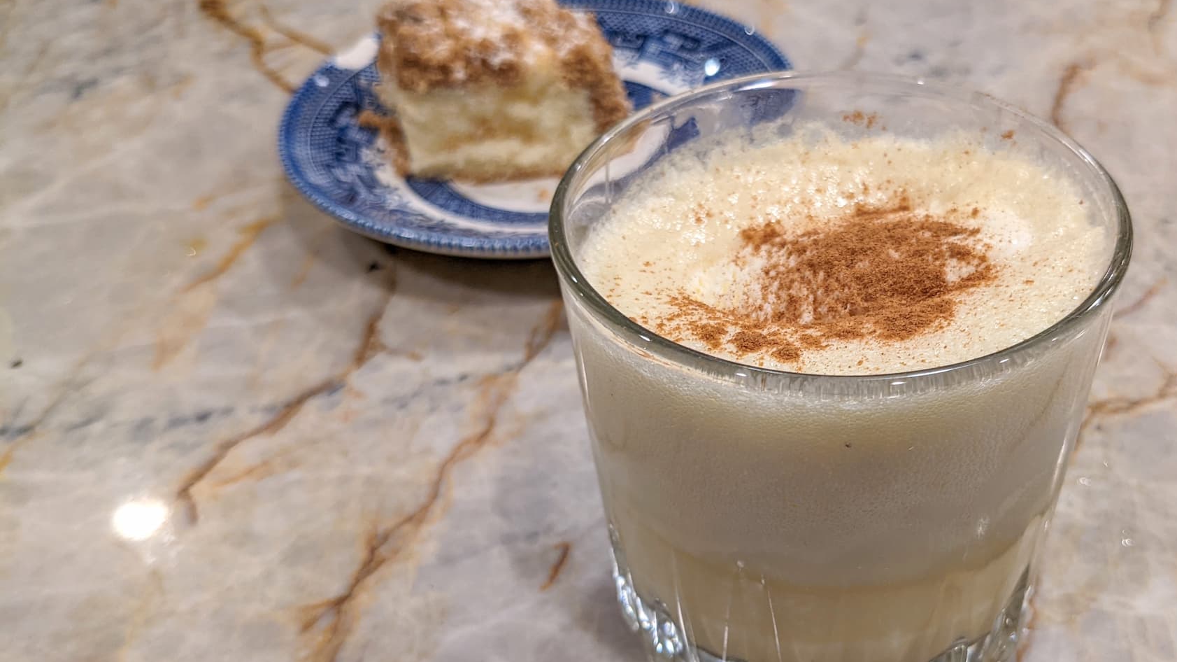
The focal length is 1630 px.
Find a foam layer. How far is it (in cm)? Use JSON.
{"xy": [811, 201], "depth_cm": 27.9}
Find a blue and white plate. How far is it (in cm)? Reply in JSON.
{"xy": [505, 207], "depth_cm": 41.8}
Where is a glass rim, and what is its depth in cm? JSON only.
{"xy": [796, 376], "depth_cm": 21.7}
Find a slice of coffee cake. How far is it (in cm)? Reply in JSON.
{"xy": [493, 82], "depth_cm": 43.2}
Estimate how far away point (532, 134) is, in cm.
44.1
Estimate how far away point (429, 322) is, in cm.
36.7
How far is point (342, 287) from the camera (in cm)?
37.9
